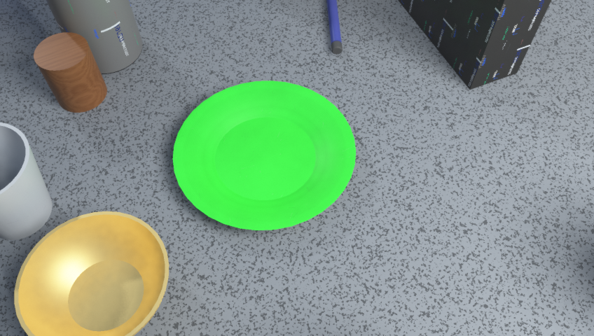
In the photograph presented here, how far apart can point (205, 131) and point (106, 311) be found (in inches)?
7.33

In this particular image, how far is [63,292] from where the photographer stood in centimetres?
44.4

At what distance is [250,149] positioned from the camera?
1.723ft

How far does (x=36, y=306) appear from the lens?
0.421m

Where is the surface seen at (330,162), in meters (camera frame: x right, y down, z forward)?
(0.031, -0.005, 0.509)

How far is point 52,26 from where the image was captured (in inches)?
24.65

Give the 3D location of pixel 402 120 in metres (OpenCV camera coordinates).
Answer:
(0.105, -0.047, 0.549)

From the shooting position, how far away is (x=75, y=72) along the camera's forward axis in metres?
0.514

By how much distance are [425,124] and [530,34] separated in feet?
0.434

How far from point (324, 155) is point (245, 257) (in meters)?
0.123

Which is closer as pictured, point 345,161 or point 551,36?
point 345,161

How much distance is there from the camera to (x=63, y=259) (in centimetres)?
44.9

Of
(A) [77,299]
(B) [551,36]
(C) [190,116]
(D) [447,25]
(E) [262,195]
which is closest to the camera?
(A) [77,299]

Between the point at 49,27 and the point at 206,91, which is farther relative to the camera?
the point at 49,27

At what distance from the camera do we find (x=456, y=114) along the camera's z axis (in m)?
0.553

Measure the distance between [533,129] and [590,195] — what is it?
0.273ft

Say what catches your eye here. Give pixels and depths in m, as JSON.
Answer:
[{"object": "plate", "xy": [264, 155], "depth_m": 0.521}, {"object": "bowl", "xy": [92, 278], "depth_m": 0.454}]

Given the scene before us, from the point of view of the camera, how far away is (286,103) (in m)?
0.548
